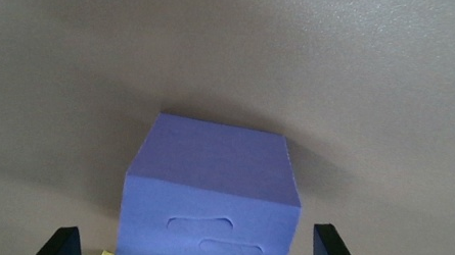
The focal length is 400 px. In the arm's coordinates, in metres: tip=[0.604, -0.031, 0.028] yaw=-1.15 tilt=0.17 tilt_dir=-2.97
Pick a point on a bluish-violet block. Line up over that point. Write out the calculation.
Bluish-violet block: pixel (211, 207)
Spot straight below the gripper: (197, 233)
Gap right in the image ≈ 0.007 m
Gap up in the image ≈ 0.029 m
Image right, in the arm's axes = (cos(yaw), sin(yaw)) = (cos(-1.15), sin(-1.15)) = (0.408, -0.913)
Image up, in the arm's axes = (-sin(yaw), cos(yaw)) = (0.913, 0.408)
Move = gap right × image right + gap up × image up = 0.007 × (0.408, -0.913) + 0.029 × (0.913, 0.408) = (0.029, 0.005) m
Goal = tip + move = (0.604, -0.031) + (0.029, 0.005) = (0.633, -0.026) m
Length of the move = √(0.029² + 0.005²) = 0.029 m
Lined up before the move (within 0.02 m)? 0.029 ≥ 0.02, so no
